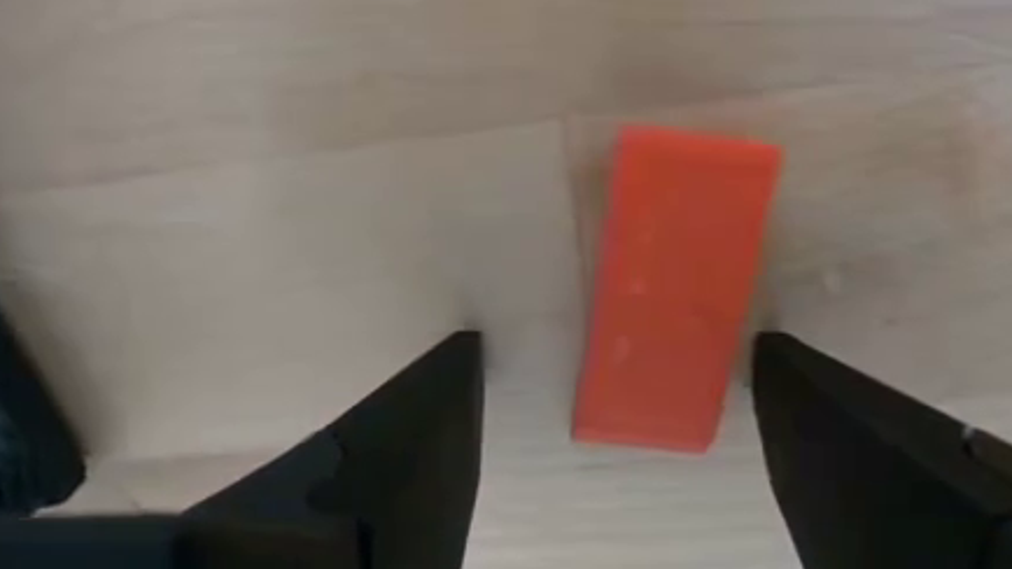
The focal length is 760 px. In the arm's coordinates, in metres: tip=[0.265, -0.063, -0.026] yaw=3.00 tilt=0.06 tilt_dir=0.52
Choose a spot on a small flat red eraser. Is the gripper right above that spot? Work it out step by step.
Small flat red eraser: at (675, 283)
Where the gripper would land: (613, 359)
Offset right in the picture: about 0.005 m
Offset up in the picture: about 0.020 m
Picture right, in the arm's axes = (cos(yaw), sin(yaw)) = (cos(3.00), sin(3.00)) = (-0.990, 0.141)
Picture up, in the arm's axes = (-sin(yaw), cos(yaw)) = (-0.141, -0.990)
Move = offset right * picture right + offset up * picture up = 0.005 * (-0.990, 0.141) + 0.020 * (-0.141, -0.990) = (-0.008, -0.019) m
Goal = tip + move = (0.265, -0.063) + (-0.008, -0.019) = (0.257, -0.082) m
Distance to move = sqrt((-0.008)^2 + (-0.019)^2) = 0.021 m
Lined up (within 0.02 m)? 0.021 >= 0.02, so no
